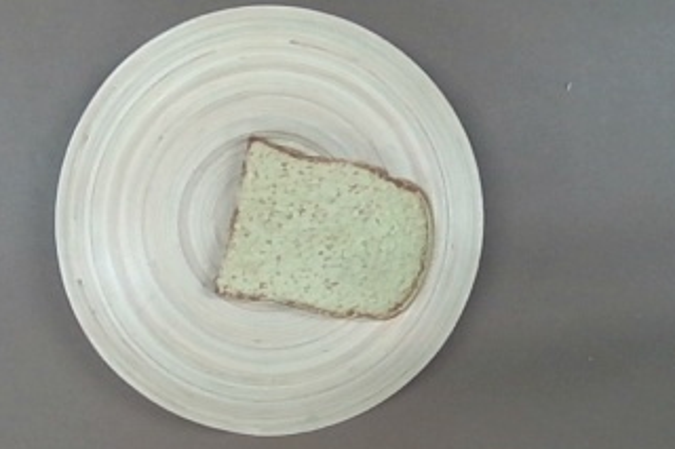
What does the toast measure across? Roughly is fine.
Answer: 143 millimeters.
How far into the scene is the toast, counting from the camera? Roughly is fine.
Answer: 586 millimeters.
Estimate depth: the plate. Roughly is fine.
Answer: 604 millimeters.
